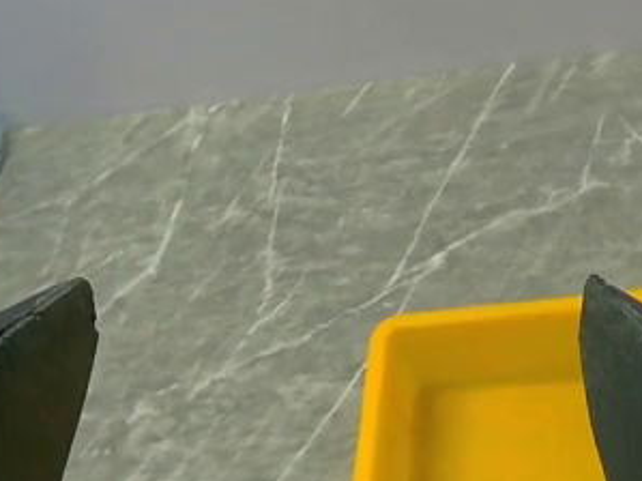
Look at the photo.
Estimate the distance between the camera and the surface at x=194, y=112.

0.954 m

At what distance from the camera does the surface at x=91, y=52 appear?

0.959 m

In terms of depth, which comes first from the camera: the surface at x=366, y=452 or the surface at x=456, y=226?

the surface at x=366, y=452

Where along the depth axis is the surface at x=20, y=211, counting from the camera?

0.914 m

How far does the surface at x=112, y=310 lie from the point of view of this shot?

0.743 m

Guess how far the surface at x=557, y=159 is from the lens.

0.706 m

